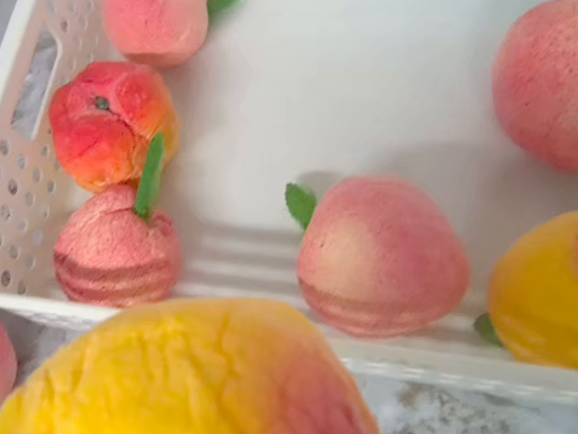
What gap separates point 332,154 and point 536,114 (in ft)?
0.333

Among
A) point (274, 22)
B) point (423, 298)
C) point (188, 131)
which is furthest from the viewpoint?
point (274, 22)

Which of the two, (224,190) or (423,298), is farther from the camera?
(224,190)

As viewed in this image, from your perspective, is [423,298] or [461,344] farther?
[461,344]

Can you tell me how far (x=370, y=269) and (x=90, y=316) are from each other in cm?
11.6

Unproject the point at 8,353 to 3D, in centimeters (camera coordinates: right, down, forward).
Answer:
(-14.8, 6.7, 27.6)

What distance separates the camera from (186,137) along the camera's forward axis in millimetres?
346

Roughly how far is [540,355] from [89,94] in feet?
0.788

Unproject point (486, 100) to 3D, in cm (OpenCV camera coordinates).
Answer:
(10.4, -5.9, 32.9)

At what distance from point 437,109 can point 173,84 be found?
0.529 ft

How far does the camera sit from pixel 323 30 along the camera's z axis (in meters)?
0.361

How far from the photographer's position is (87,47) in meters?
0.350

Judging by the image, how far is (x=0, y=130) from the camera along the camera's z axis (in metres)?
0.275

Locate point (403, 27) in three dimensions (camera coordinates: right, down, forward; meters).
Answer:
(0.065, -0.106, 0.355)

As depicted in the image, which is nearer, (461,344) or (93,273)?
(93,273)

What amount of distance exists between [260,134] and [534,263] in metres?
0.165

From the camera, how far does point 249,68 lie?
359mm

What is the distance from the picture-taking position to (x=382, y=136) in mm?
329

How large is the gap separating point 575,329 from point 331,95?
0.178 m

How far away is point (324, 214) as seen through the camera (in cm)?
25.1

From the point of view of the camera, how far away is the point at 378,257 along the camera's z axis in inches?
9.27

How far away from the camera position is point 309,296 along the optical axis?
0.829 ft

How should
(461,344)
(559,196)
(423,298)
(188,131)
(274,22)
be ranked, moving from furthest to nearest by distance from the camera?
(274,22) > (188,131) > (559,196) > (461,344) > (423,298)
